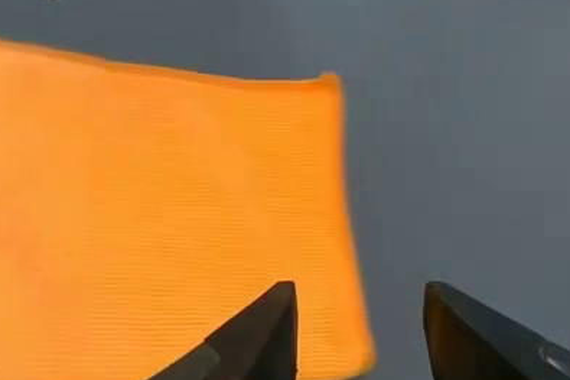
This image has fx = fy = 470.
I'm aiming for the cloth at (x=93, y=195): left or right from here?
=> In this image, the cloth at (x=93, y=195) sits on the gripper's left.
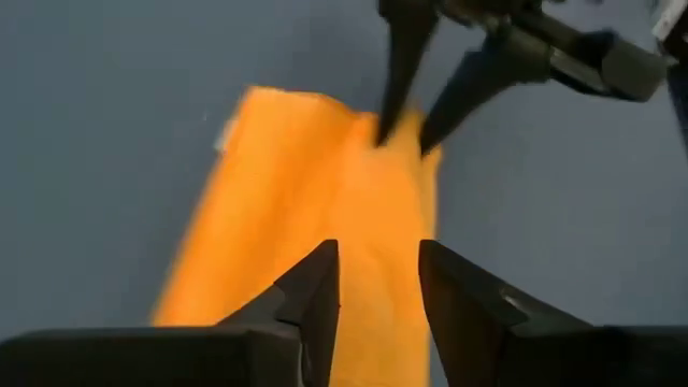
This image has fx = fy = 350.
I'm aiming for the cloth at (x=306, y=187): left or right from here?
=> In this image, the cloth at (x=306, y=187) sits on the gripper's left.
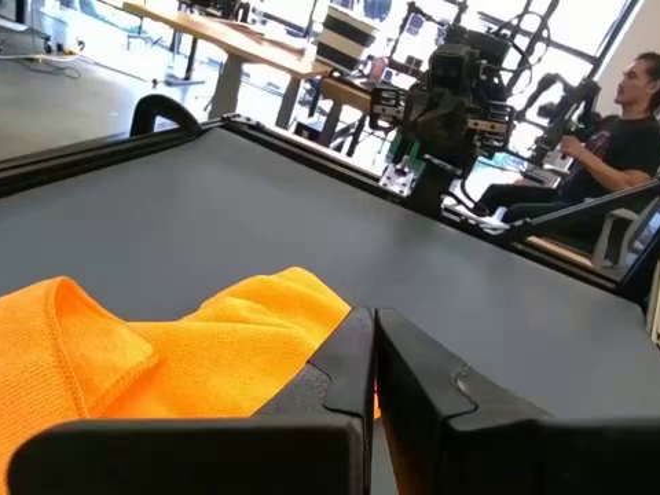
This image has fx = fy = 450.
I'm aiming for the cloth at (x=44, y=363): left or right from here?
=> In this image, the cloth at (x=44, y=363) sits on the gripper's left.
